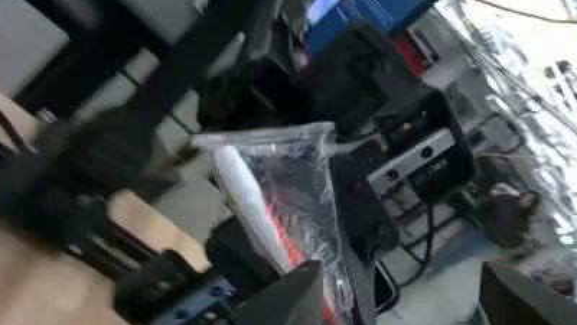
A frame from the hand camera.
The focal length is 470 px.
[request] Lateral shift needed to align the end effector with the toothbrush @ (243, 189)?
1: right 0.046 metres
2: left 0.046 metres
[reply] 2
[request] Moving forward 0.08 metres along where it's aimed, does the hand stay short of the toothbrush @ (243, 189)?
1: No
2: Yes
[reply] 1
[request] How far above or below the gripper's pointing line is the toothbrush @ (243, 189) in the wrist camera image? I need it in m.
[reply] up 0.008 metres
